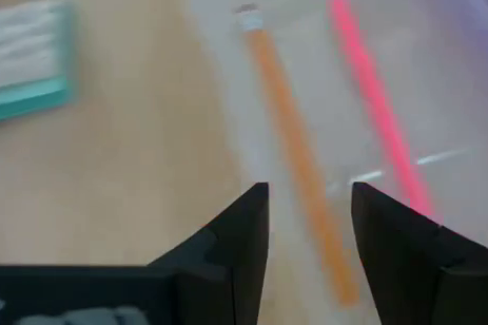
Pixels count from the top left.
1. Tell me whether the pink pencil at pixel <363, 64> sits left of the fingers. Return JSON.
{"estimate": false}
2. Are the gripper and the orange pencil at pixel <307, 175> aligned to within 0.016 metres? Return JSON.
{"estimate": false}
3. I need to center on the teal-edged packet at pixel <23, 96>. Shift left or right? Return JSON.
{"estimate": "left"}
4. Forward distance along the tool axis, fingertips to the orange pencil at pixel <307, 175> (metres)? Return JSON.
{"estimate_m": 0.072}
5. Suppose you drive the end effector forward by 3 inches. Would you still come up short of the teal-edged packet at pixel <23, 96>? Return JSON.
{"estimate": true}
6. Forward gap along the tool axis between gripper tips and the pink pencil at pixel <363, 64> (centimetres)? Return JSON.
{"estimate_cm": 10.5}
